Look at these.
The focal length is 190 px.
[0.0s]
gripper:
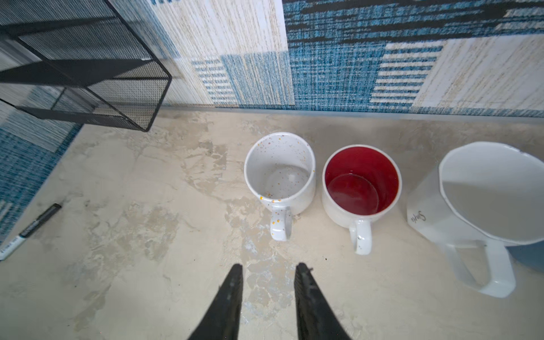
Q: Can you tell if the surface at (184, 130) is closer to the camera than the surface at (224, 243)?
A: no
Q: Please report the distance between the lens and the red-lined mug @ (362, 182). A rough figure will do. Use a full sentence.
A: The image puts the red-lined mug @ (362, 182) at a depth of 11 in.
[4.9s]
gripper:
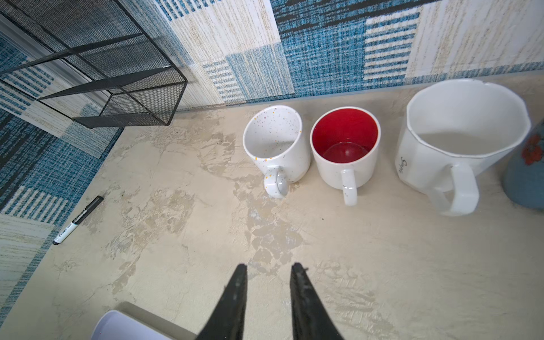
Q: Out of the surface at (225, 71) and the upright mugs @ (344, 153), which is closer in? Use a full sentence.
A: Between the upright mugs @ (344, 153) and the surface at (225, 71), the nearer to the camera turns out to be the upright mugs @ (344, 153).
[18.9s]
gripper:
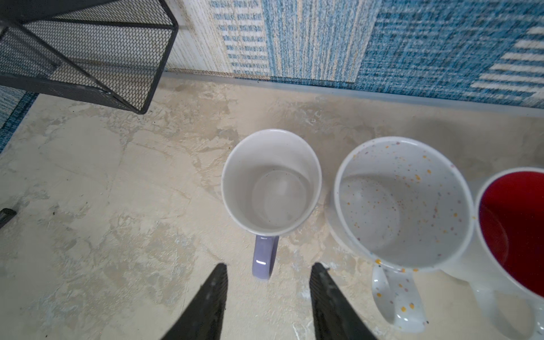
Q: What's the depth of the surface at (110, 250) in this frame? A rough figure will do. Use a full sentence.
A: In camera coordinates, the surface at (110, 250) has a depth of 10 in.
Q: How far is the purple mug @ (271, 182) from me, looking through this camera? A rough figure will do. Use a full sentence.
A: From the viewpoint of this photo, the purple mug @ (271, 182) is 10 in away.
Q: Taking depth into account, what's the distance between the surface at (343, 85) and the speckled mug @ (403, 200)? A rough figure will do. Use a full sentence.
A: The distance of the surface at (343, 85) from the speckled mug @ (403, 200) is about 7 in.
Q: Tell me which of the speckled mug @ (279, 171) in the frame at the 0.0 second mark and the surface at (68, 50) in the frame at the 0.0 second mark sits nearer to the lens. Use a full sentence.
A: When the speckled mug @ (279, 171) in the frame at the 0.0 second mark and the surface at (68, 50) in the frame at the 0.0 second mark are compared by distance to the camera, the closer is the speckled mug @ (279, 171) in the frame at the 0.0 second mark.
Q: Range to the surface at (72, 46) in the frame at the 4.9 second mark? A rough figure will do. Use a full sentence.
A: The surface at (72, 46) in the frame at the 4.9 second mark sits 19 in from the camera.
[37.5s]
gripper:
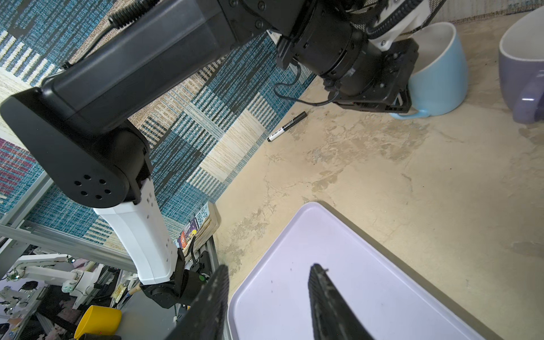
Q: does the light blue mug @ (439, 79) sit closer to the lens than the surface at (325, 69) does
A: no
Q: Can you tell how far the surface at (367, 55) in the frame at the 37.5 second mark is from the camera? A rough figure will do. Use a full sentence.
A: The distance between the lens and the surface at (367, 55) in the frame at the 37.5 second mark is 8 in.
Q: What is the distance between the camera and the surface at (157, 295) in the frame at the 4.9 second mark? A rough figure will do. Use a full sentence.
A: The surface at (157, 295) in the frame at the 4.9 second mark is at a depth of 13 in.
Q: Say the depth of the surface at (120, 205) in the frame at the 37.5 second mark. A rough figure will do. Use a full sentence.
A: Looking through the camera, the surface at (120, 205) in the frame at the 37.5 second mark is about 10 in away.
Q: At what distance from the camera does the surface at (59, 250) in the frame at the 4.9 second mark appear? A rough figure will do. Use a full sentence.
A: The distance from the camera to the surface at (59, 250) in the frame at the 4.9 second mark is 19 in.
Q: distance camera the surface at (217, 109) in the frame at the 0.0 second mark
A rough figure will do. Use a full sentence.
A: The camera is separated from the surface at (217, 109) in the frame at the 0.0 second mark by 18 in.
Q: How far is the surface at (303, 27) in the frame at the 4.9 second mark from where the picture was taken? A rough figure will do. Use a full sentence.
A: The image puts the surface at (303, 27) in the frame at the 4.9 second mark at a depth of 13 in.
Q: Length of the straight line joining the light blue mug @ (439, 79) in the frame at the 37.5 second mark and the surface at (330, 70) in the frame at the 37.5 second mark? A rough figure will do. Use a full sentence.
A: A string stretched from the light blue mug @ (439, 79) in the frame at the 37.5 second mark to the surface at (330, 70) in the frame at the 37.5 second mark would measure 6 in.
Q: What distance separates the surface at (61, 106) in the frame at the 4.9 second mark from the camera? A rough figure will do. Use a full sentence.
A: The surface at (61, 106) in the frame at the 4.9 second mark has a depth from the camera of 22 in.
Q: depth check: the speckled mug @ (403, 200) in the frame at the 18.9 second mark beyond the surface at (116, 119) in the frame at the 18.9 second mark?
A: no
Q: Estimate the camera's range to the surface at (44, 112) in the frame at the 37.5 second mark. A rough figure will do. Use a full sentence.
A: Measured from the camera, the surface at (44, 112) in the frame at the 37.5 second mark is 7 in away.
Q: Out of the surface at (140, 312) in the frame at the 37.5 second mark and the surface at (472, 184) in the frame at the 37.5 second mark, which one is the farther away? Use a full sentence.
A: Depth comparison of the surface at (140, 312) in the frame at the 37.5 second mark and the surface at (472, 184) in the frame at the 37.5 second mark: the farther is the surface at (140, 312) in the frame at the 37.5 second mark.
